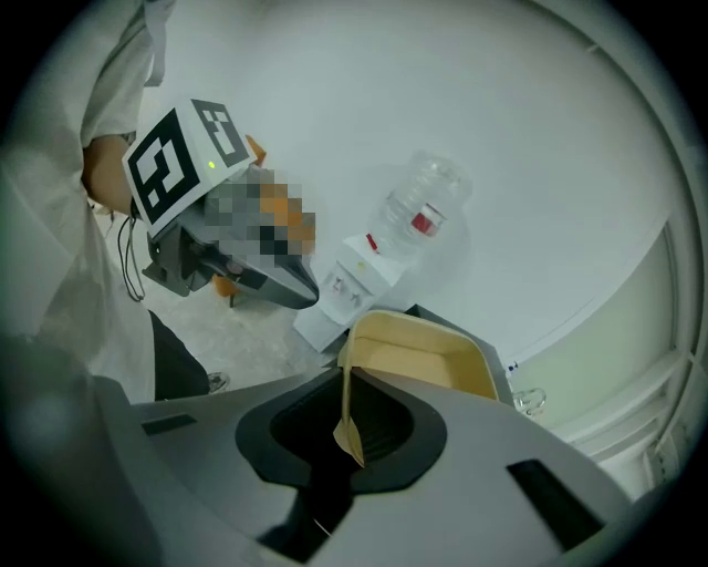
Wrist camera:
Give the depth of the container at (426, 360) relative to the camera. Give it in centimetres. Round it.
Its depth is about 17 cm.

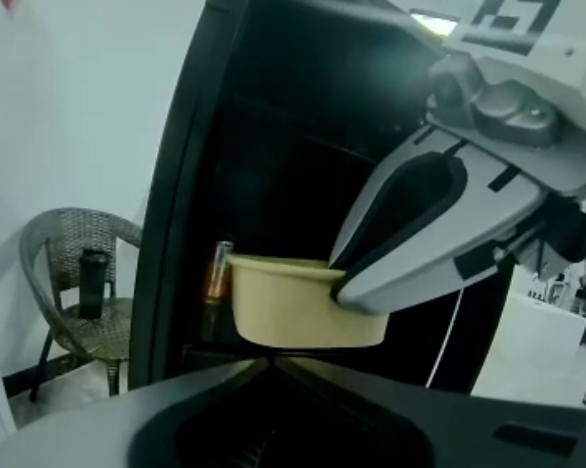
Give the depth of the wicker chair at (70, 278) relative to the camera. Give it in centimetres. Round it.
Its depth is about 61 cm.

